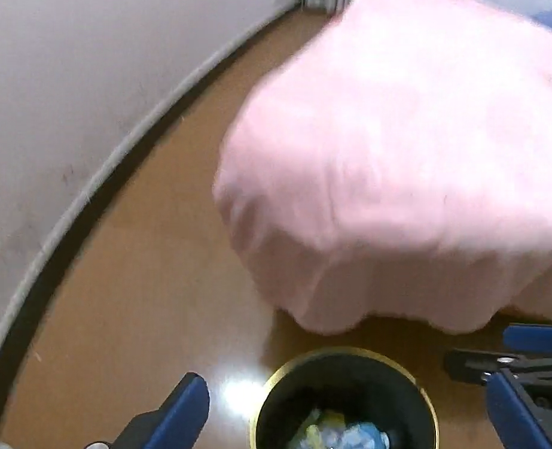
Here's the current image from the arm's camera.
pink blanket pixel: column 431, row 173
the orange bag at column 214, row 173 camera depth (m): Orange bag not visible.
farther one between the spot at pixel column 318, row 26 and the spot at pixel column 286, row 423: spot at pixel column 318, row 26
